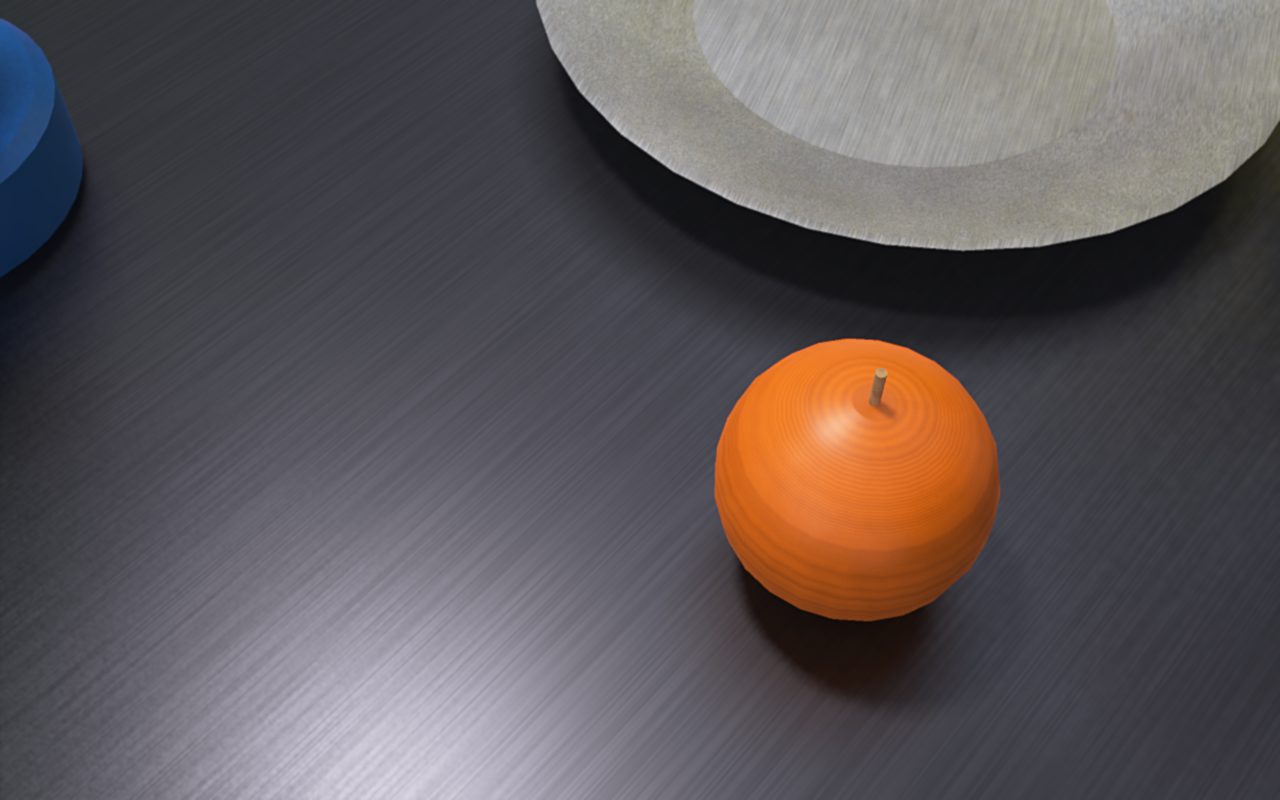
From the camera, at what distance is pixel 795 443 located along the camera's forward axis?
312 mm

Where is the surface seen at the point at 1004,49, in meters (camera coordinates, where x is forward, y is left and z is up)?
(0.465, -0.115, 0.110)

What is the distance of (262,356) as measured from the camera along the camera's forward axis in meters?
0.392

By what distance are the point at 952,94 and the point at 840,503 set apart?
0.634 ft

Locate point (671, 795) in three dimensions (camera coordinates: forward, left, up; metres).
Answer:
(0.322, -0.007, -0.086)

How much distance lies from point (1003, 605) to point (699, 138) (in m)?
0.159

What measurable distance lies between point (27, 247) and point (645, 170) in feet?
0.570

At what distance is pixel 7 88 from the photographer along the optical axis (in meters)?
0.400

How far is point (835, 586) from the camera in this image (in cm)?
31.4

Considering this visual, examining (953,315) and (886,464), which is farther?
(953,315)

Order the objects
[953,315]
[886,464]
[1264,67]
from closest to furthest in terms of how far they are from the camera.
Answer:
[886,464] → [953,315] → [1264,67]

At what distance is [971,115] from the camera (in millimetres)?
447

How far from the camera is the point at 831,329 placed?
40.1 cm

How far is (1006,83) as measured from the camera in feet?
1.494

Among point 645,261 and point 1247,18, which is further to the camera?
point 1247,18

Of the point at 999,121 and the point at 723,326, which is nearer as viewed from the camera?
the point at 723,326

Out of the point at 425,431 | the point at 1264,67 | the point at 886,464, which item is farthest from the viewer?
the point at 1264,67

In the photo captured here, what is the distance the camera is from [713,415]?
0.383 m

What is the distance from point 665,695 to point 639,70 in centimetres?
19.6

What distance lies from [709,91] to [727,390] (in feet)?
0.356

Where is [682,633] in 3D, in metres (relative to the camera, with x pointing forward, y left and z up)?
(0.345, -0.010, -0.055)

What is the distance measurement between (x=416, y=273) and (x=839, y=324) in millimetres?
117

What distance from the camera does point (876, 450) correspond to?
12.09 inches
